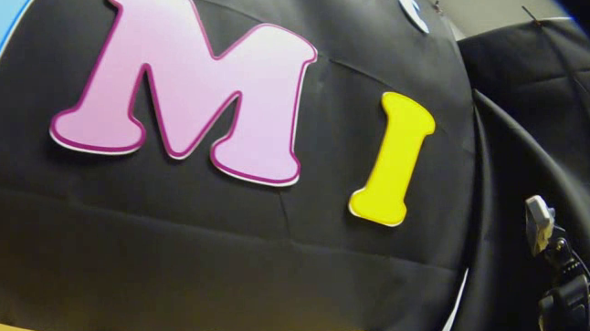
Work out how much farther point (384, 181) lies from the camera than point (151, 180) does. In cm, please.
Answer:
23.9
Work out how much farther point (401, 87) lies from the camera than point (289, 130) does. In cm, please.
Answer:
18.1
Given 20 centimeters, is point (326, 279) nearer the camera than that?
Answer:
no
Give the depth of point (225, 222) relative to the camera. In cm, please.
Answer:
39.2
Camera distance of point (271, 209) (cm)?
Answer:
43.4
Distance of point (151, 180) relative to point (225, 222) (cm)?
Answer:
12.4
